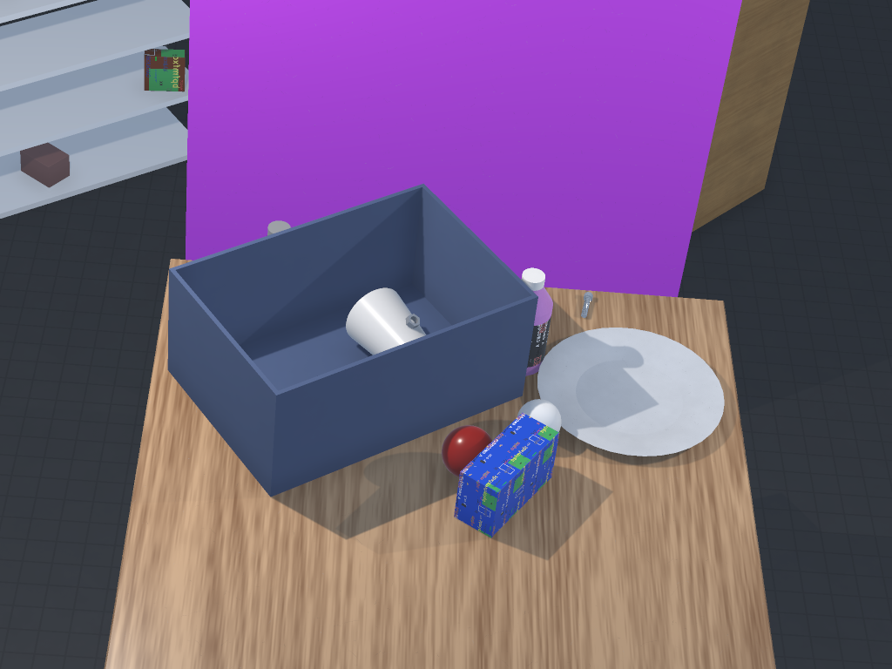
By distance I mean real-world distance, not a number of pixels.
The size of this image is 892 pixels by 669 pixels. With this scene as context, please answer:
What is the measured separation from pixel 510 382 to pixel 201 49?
74.7 centimetres

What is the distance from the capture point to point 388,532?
257.9cm

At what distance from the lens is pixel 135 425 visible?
11.738 feet

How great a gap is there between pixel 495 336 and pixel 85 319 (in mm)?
1297

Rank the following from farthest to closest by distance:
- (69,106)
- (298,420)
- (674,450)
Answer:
(69,106) > (674,450) > (298,420)

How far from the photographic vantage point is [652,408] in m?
2.78

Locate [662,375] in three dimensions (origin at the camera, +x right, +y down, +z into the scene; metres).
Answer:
(0.287, 0.055, 2.834)

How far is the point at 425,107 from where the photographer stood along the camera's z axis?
3186 millimetres

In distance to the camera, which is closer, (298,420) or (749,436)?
(298,420)

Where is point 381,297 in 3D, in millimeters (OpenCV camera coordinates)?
(-83, -48, 2774)

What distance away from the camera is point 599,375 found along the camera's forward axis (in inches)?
111.15

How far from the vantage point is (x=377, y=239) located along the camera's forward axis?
2831 mm

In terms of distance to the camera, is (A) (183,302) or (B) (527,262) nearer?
(A) (183,302)

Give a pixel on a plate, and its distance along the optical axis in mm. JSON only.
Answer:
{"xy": [631, 391], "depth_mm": 2805}

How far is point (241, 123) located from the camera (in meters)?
3.21

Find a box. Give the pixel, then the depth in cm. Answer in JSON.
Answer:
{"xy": [506, 475], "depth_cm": 255.9}

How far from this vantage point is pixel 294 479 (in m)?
2.61

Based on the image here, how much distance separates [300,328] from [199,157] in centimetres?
52.0

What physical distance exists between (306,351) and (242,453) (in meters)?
0.22
